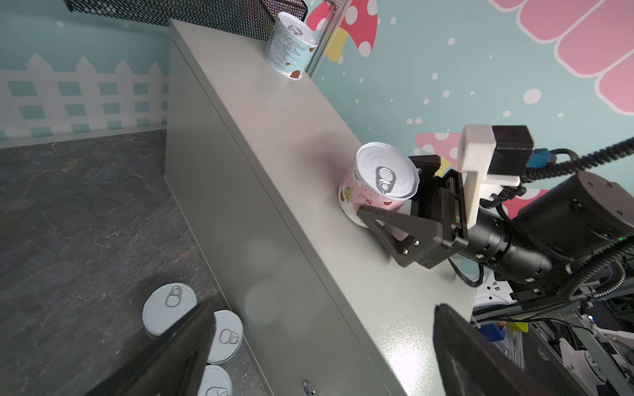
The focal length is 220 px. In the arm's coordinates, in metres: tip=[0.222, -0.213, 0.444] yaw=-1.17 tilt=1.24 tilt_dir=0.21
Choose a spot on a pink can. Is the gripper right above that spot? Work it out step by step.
Pink can: at (384, 181)
Where the gripper would land: (194, 383)
Error right in the picture ≈ 0.090 m
Error up in the picture ≈ 0.136 m
Picture right, in the arm's axes = (cos(yaw), sin(yaw)) = (cos(-1.17), sin(-1.17)) = (0.390, -0.921)
Picture up, in the arm's axes = (-sin(yaw), cos(yaw)) = (0.921, 0.390)
Move = error right * picture right + error up * picture up = 0.090 * (0.390, -0.921) + 0.136 * (0.921, 0.390) = (0.160, -0.030) m
New position = tip + move = (0.222, -0.213) + (0.160, -0.030) = (0.382, -0.243) m
Distance to move = sqrt(0.160^2 + (-0.030)^2) = 0.163 m
Lined up (within 0.02 m)? 0.163 >= 0.02, so no
